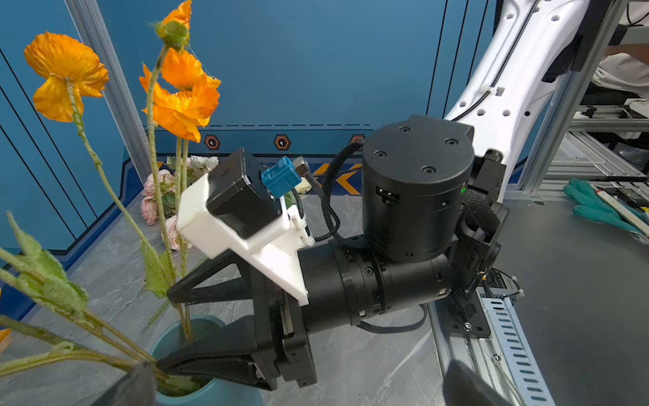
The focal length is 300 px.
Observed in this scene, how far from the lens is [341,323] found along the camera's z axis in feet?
0.686

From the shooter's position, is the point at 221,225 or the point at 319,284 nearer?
the point at 221,225

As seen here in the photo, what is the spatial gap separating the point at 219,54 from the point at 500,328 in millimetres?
745

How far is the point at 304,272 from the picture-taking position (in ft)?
0.669

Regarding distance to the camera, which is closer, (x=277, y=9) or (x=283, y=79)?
(x=277, y=9)

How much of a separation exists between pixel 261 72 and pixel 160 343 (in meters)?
0.596

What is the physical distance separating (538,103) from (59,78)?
1.556 ft

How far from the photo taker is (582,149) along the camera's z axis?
0.930 m

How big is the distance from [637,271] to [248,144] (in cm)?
83.6

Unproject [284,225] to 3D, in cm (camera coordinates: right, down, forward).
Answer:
(-2.2, 1.1, 15.6)

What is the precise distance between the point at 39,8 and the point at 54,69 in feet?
1.877

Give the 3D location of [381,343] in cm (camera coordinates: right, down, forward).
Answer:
(8.7, 20.6, 47.0)

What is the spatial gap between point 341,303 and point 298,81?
59.5 centimetres

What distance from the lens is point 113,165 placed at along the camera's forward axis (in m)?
0.736

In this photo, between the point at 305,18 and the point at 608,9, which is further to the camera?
the point at 305,18

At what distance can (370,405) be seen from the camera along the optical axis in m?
0.403

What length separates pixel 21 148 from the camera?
20.16 inches

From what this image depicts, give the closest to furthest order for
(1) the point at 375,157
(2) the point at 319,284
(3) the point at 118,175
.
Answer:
(1) the point at 375,157, (2) the point at 319,284, (3) the point at 118,175

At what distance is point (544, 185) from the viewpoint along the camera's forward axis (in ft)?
2.597

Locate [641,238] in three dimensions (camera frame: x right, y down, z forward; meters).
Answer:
(0.619, 0.067, 0.641)

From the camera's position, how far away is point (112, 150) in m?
0.731

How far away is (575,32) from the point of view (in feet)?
1.025

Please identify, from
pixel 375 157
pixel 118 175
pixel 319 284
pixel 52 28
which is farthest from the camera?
pixel 118 175
